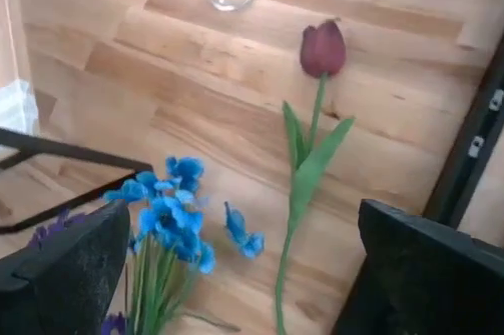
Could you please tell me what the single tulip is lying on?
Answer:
A wooden surface
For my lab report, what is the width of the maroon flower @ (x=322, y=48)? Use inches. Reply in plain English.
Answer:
It's about 1.4 inches across.
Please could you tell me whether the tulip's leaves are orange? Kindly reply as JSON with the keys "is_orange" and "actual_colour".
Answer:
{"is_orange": false, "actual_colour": "green"}
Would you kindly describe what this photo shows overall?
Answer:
A dark tulip with green leaves lies on a wooden surface, near a bunch of bright blue flowers and some purple ones. Two black gripper fingers reach in from the lower corners, and black bars can be seen at the left and right.
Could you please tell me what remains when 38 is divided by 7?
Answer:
3
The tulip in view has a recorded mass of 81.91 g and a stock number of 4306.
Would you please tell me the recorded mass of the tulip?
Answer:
81.91 g
